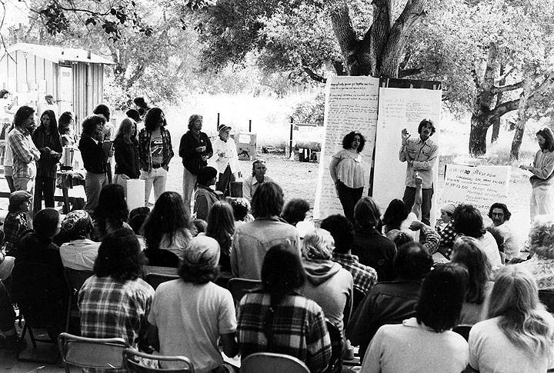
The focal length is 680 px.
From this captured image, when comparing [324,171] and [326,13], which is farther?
[326,13]

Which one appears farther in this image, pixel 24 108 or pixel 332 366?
pixel 24 108

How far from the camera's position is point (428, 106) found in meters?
9.34

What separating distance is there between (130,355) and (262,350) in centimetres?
68

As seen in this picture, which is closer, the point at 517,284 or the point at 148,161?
the point at 517,284

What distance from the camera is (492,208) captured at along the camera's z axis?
648cm

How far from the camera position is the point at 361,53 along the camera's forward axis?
1092cm

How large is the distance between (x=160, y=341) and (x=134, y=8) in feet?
18.2

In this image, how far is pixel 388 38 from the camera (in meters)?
10.1

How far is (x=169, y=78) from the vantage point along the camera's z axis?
29.0 m

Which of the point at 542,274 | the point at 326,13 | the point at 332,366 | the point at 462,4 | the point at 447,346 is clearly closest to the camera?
the point at 447,346

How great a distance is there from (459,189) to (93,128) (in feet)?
15.6

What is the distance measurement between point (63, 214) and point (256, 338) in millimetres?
6854

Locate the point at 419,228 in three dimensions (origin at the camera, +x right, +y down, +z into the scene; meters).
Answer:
(1.38, 0.40, 6.55)

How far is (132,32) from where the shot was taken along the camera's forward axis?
25.2 metres

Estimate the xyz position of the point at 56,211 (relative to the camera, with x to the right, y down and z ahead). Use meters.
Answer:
(-1.58, 0.18, 4.88)

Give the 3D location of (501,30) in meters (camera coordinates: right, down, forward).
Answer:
(5.42, -3.78, 16.42)

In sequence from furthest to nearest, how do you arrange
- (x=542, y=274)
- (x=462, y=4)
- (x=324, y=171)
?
(x=462, y=4), (x=324, y=171), (x=542, y=274)

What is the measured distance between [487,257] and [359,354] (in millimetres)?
1131

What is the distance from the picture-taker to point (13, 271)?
4.74 m

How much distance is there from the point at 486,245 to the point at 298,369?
8.57 feet

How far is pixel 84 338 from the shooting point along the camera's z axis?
11.5ft

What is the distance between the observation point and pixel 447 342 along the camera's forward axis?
3.12 metres
